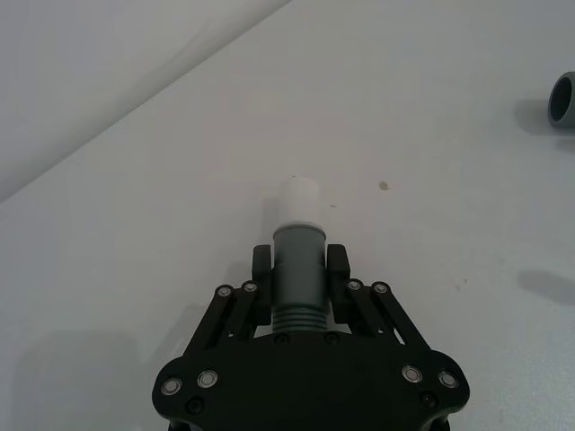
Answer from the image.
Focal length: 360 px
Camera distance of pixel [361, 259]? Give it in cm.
17.5

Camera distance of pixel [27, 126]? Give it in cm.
23.1

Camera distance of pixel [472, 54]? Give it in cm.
25.0

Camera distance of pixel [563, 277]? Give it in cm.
16.7

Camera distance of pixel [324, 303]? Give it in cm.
15.0

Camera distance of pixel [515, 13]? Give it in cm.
27.5

